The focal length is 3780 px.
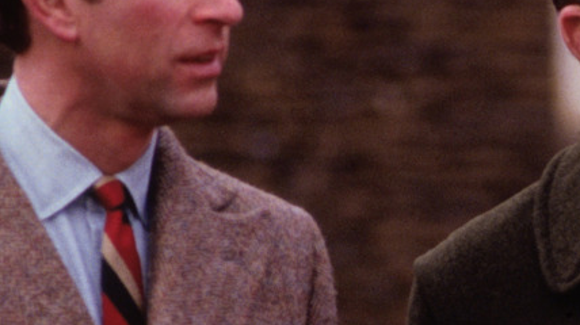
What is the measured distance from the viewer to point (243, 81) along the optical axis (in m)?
13.9

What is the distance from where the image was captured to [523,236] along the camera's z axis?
20.8 ft

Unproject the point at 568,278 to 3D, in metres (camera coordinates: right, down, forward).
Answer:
(0.45, 0.19, 6.09)

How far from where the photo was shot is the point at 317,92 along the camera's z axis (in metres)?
13.9

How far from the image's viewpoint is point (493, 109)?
13861 millimetres

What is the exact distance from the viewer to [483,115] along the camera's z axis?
13846 mm

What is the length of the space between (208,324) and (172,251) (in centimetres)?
15

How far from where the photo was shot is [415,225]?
13.9 m

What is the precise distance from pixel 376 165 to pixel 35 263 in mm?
8219

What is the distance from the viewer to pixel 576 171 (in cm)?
644

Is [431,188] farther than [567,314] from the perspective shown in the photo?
Yes

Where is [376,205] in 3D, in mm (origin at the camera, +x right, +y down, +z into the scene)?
(315, 157, 13865)

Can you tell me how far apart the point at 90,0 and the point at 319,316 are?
2.35 feet

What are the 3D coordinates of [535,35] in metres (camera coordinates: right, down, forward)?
(0.90, -0.47, 13.90)

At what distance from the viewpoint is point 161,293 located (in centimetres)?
578

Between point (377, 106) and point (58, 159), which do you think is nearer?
point (58, 159)

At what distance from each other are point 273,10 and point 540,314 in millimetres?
7844

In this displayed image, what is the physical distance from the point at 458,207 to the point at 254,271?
309 inches

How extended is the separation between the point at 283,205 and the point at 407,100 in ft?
24.7

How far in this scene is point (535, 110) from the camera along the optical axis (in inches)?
546

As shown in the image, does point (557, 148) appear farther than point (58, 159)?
Yes
